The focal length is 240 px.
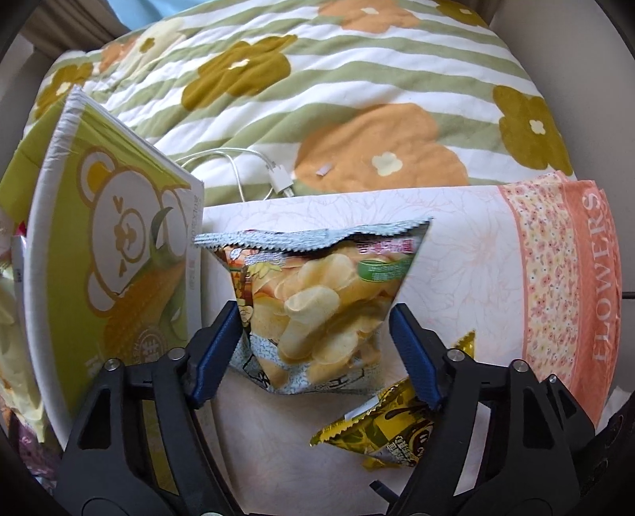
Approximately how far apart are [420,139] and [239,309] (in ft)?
1.34

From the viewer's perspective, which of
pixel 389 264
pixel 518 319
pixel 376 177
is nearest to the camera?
pixel 389 264

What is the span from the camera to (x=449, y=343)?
140 mm

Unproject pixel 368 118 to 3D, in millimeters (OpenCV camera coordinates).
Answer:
(90, -226, 385)

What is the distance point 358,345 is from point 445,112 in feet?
1.58

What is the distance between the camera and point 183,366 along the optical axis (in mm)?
66

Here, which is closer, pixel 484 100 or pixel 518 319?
pixel 518 319

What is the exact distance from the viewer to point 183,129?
1.327ft

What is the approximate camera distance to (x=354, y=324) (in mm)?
103

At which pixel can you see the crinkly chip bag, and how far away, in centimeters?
(317,301), 9.7 centimeters

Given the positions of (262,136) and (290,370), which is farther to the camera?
(262,136)

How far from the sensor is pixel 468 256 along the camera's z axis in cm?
15.5

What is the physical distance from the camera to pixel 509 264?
0.498 feet

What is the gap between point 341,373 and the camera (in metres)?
0.10

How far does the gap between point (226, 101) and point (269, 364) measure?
0.49 meters

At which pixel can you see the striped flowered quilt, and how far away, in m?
(337, 91), 0.397 m

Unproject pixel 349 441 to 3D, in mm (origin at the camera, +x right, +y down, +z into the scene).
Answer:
(15, 88, 83)

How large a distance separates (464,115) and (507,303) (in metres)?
0.42

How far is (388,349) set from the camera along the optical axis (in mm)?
145
